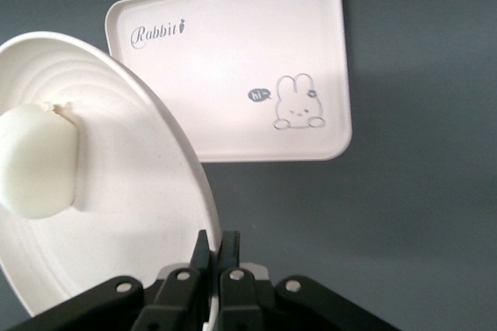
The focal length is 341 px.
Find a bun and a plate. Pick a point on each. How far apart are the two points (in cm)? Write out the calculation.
Bun: at (29, 160), depth ≈ 17.8 cm
Plate: at (126, 170), depth ≈ 18.2 cm
Offset across the image ≈ 5.1 cm
Depth offset = 18.2 - 17.8 = 0.4 cm
Distance = sqrt(offset across the image^2 + depth offset^2) = sqrt(5.1^2 + 0.4^2) = 5.1 cm
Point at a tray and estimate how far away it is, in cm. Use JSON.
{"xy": [241, 55], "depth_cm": 40.7}
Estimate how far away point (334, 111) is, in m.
0.382
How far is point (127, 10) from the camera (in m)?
0.447
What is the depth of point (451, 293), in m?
0.382
